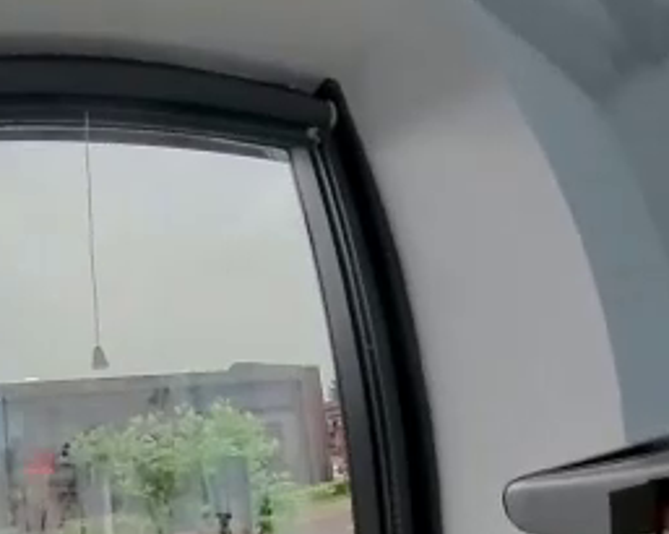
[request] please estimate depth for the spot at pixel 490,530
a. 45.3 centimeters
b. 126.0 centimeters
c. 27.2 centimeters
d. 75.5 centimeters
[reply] a.
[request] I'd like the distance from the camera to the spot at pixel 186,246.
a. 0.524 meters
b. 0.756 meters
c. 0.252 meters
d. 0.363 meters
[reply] a.
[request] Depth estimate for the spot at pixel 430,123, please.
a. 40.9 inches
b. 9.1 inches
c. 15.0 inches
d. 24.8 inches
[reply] d.
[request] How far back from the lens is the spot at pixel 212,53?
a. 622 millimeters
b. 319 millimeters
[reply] a.
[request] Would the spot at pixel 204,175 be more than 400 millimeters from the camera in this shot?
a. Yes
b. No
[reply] a.
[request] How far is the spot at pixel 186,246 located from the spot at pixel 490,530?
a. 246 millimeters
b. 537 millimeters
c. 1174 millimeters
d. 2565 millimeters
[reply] b.
